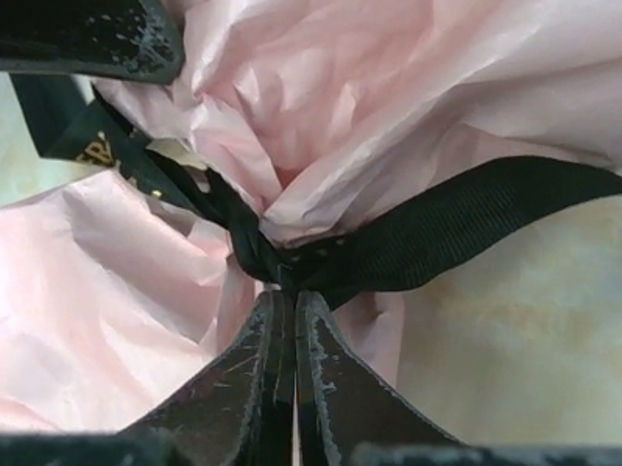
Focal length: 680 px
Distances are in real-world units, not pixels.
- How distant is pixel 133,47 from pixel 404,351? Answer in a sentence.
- That's roughly 11.7 centimetres.
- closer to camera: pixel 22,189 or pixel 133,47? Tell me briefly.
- pixel 133,47
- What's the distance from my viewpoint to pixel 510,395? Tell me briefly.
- 19.3 centimetres from the camera.
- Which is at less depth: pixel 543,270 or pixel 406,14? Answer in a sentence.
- Pretty sure it's pixel 406,14.
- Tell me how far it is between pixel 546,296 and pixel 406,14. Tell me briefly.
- Approximately 9.4 centimetres.
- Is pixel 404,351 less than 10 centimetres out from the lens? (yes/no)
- No.
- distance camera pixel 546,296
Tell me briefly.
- 19.3 centimetres from the camera.
